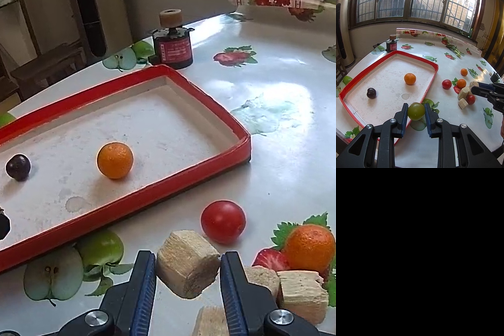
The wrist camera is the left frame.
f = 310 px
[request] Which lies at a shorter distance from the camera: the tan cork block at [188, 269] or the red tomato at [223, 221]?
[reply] the tan cork block
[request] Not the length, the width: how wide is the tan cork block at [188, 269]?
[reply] approx. 27 millimetres
